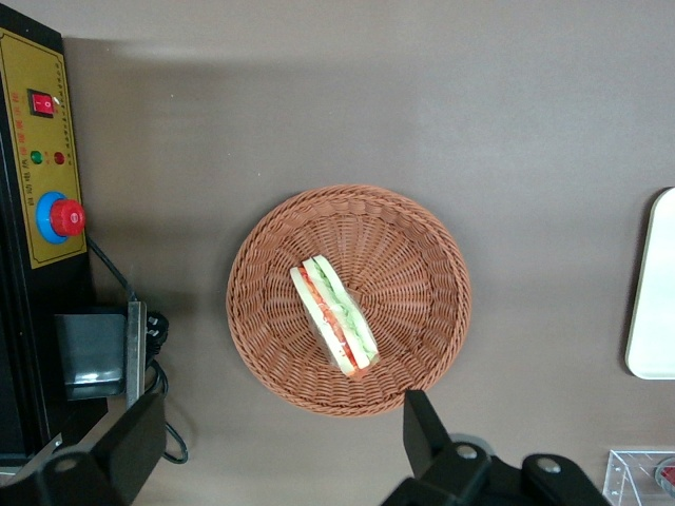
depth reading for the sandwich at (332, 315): 45.6 centimeters
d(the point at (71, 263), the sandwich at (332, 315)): 32.0 centimeters
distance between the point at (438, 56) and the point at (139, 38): 35.1 centimeters
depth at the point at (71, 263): 48.6 centimeters
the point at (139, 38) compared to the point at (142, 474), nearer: the point at (142, 474)
